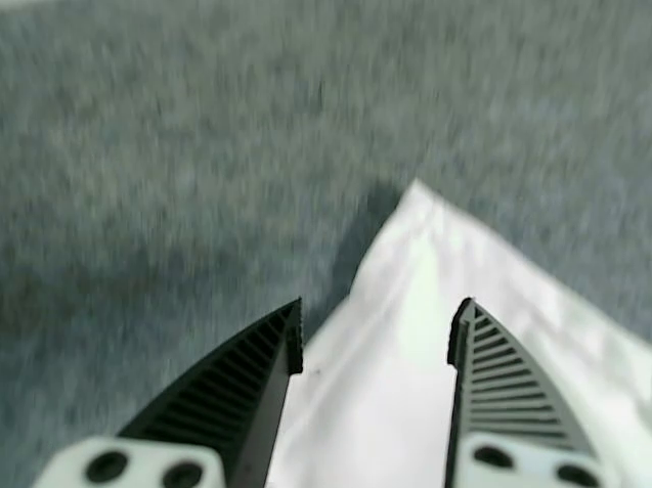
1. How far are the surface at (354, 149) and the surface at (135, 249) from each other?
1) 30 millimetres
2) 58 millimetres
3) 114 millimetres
3
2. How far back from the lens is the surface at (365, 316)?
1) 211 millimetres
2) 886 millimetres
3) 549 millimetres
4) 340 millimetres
1
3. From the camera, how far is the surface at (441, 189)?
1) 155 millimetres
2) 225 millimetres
2
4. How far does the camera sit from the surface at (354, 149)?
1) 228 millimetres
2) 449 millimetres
1
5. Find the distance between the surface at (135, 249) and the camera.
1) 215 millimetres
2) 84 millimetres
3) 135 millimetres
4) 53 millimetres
1
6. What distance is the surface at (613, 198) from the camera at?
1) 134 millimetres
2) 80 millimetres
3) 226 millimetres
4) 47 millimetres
3
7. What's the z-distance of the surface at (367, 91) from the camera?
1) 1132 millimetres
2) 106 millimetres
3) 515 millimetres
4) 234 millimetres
4
